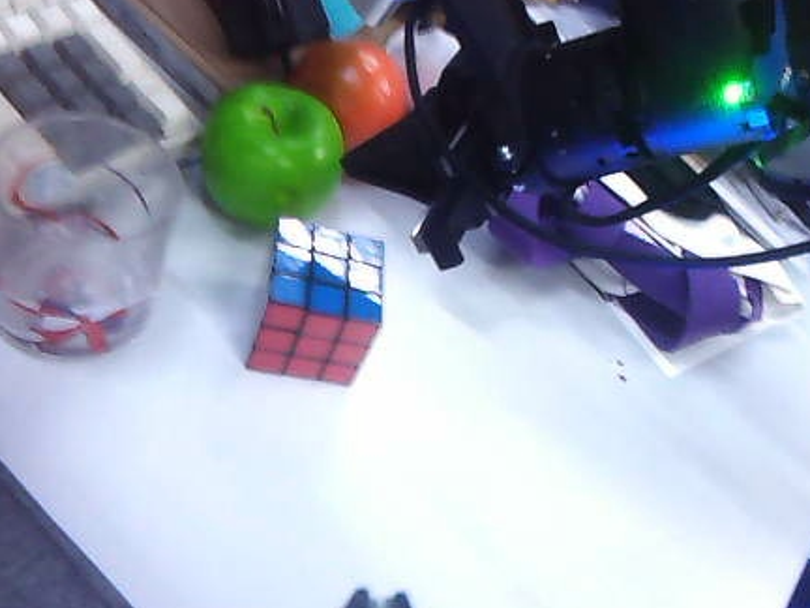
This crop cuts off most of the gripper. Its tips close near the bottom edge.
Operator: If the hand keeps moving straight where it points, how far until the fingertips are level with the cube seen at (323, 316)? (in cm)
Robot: 27.7 centimeters
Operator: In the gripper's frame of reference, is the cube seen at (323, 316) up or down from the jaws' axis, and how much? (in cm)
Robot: down: 13.9 centimeters
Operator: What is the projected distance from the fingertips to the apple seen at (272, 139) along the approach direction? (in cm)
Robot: 36.8 centimeters
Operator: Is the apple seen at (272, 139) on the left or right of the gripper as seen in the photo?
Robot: left
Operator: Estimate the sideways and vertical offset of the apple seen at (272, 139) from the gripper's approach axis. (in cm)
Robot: left: 9.6 centimeters and down: 8.5 centimeters
